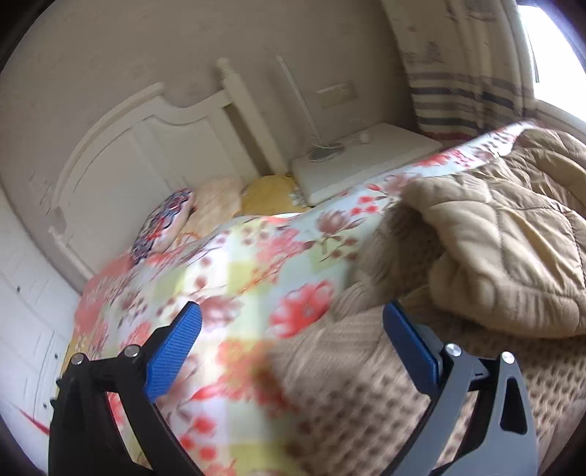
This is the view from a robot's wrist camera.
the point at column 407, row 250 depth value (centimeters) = 18.1
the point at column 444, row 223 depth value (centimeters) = 12.2
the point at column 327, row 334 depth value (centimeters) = 14.6
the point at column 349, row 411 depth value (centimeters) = 10.0
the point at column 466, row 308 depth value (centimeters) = 9.6
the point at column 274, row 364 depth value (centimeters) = 14.0
